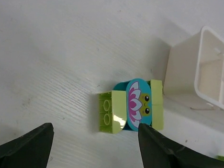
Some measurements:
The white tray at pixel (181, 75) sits 157 mm from the gripper's fingertips.
